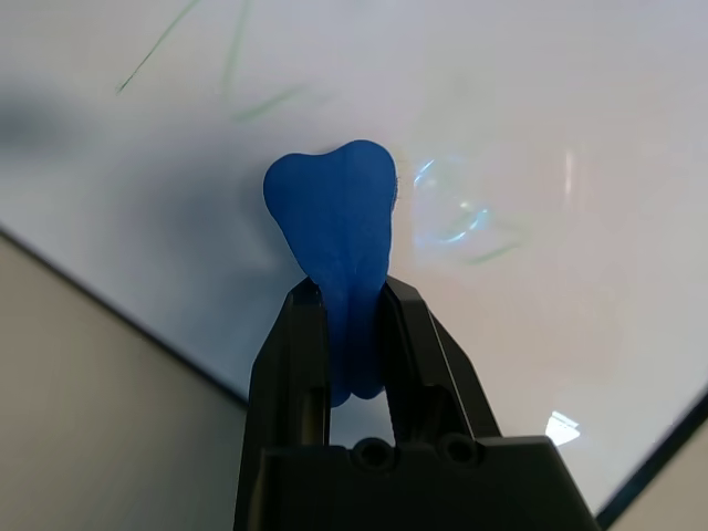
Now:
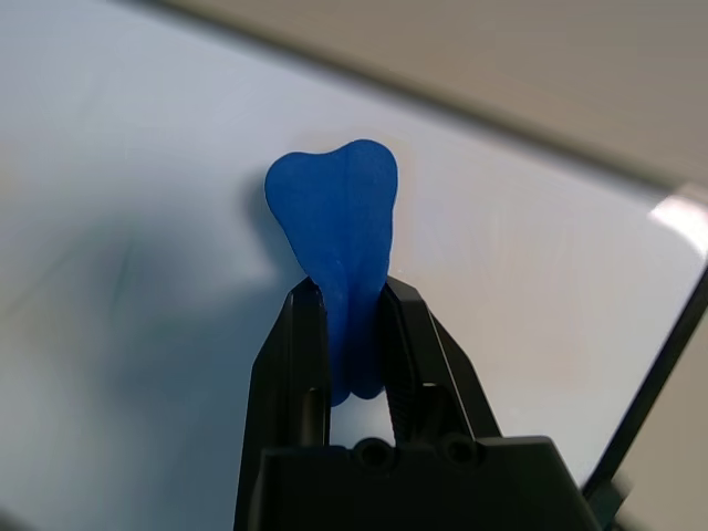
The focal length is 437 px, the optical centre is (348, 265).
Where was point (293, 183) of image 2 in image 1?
moved
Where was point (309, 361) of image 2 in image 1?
on the gripper
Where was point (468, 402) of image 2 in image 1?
on the gripper
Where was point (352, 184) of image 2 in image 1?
moved
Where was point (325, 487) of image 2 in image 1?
on the gripper
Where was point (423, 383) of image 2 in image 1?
on the gripper
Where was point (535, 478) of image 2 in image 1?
on the gripper
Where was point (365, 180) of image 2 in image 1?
moved
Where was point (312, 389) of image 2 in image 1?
on the gripper
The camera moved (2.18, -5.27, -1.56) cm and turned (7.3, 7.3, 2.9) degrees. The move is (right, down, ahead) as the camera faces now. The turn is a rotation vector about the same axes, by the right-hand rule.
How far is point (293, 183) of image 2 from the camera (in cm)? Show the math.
Match in image 1: it moved, so can't triangulate
Depth by eye ≈ 11.8 cm
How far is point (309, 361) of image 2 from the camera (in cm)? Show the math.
Match in image 1: it moves with the camera, so can't triangulate
Depth by eye ≈ 8.6 cm
